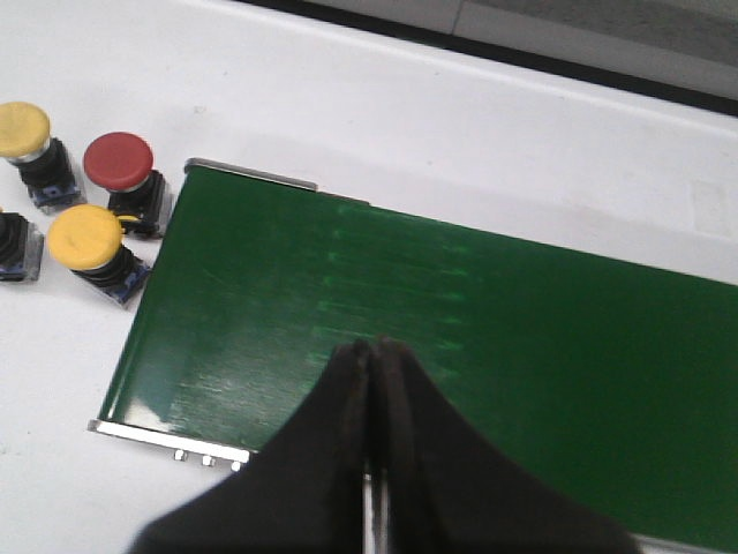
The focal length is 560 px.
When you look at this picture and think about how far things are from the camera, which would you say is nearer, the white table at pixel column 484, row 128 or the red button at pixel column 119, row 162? the red button
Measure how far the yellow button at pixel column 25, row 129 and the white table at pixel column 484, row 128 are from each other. approx. 32.1 cm
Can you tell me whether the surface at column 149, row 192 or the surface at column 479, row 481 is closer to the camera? the surface at column 479, row 481
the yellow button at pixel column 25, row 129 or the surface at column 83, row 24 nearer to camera the yellow button at pixel column 25, row 129
